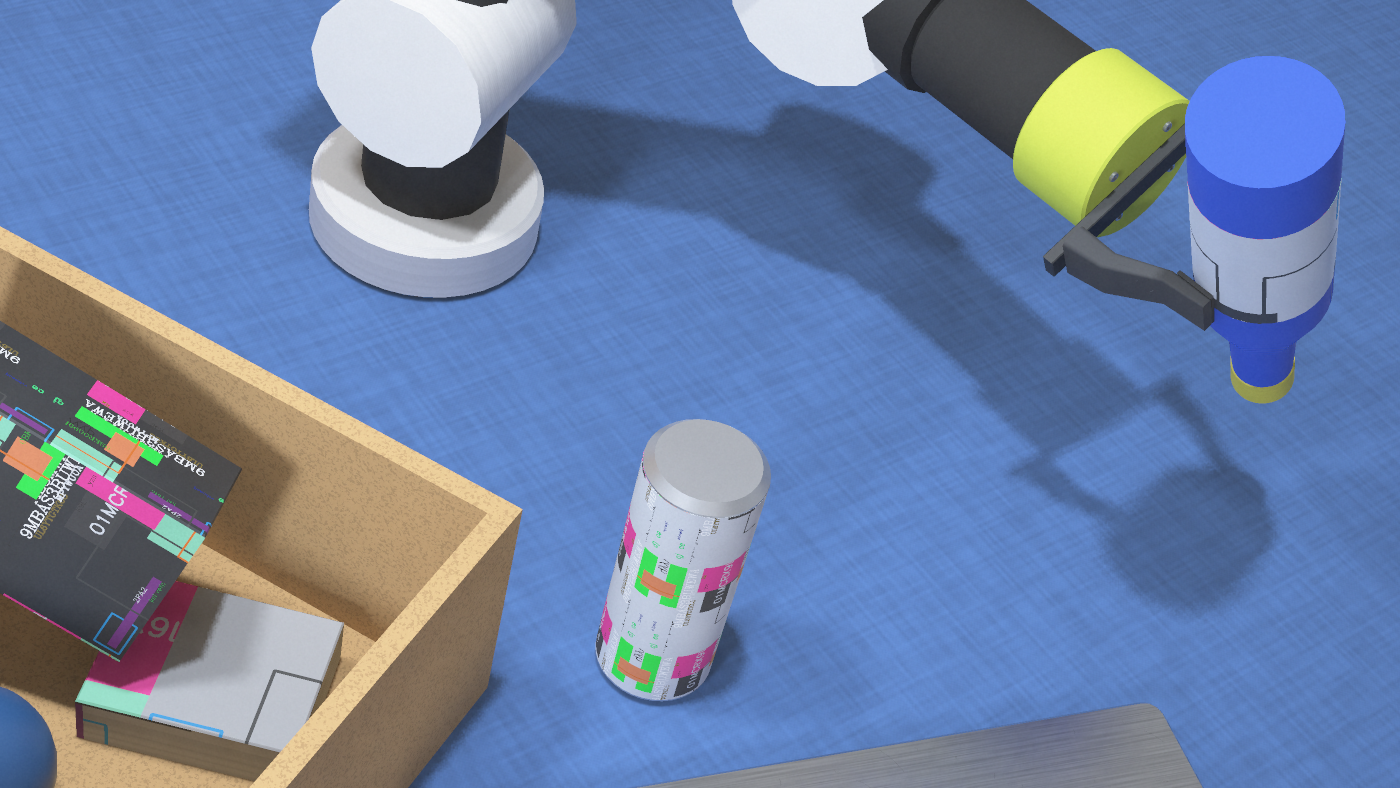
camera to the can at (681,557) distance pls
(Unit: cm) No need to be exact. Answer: ~82 centimeters
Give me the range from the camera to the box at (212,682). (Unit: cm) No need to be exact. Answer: ~82 centimeters
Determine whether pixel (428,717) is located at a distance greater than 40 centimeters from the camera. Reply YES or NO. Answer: YES
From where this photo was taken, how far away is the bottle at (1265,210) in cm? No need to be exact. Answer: ~79 centimeters
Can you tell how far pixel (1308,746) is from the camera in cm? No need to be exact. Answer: ~95 centimeters
